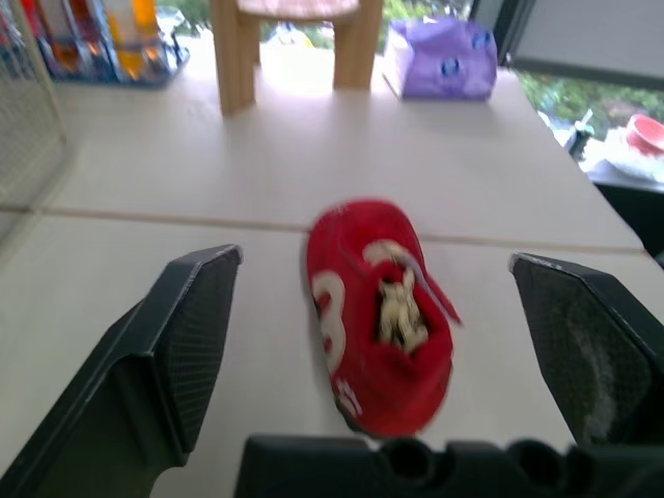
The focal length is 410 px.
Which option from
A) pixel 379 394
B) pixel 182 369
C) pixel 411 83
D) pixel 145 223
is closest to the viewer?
pixel 182 369

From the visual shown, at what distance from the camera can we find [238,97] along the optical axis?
413 mm

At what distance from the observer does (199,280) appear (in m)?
0.08

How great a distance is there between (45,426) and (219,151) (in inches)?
13.02

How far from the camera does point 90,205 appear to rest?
0.29m

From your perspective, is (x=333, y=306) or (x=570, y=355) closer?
(x=570, y=355)

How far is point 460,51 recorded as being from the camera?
48.1 centimetres

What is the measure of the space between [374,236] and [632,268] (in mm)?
212

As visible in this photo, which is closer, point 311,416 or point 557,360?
point 557,360

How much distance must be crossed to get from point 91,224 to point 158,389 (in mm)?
258

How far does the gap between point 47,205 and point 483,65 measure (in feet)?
1.57

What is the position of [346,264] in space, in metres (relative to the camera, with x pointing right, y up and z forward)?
(0.007, -0.008, 0.225)

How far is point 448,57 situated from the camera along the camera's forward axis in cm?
48.4

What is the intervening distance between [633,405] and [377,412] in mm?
130

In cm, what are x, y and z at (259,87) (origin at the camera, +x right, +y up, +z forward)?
(-8.5, 18.8, 47.2)

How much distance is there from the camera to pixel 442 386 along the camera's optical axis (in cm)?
18.4

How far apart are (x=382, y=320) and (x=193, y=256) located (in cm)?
12.8

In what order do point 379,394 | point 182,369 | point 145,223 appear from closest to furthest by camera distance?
point 182,369
point 379,394
point 145,223

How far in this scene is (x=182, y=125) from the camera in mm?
389

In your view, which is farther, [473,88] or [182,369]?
[473,88]

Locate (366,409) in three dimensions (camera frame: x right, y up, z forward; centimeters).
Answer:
(1.5, -7.2, 18.2)

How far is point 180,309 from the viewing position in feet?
0.22

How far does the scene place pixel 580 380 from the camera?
7.2 centimetres
